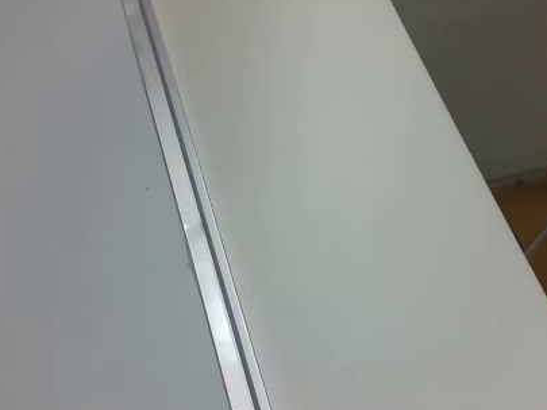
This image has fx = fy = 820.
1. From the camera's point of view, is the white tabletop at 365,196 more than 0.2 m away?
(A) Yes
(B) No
(A)
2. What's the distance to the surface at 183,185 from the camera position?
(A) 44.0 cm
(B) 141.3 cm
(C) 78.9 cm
(A)
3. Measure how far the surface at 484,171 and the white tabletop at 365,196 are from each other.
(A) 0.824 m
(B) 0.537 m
(A)
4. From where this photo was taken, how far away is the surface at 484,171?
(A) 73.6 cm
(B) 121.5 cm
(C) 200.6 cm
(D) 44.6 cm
(B)
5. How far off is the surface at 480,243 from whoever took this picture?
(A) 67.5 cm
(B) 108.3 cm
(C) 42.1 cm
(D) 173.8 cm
(C)
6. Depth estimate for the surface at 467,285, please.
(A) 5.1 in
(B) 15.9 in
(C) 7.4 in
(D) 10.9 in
(B)
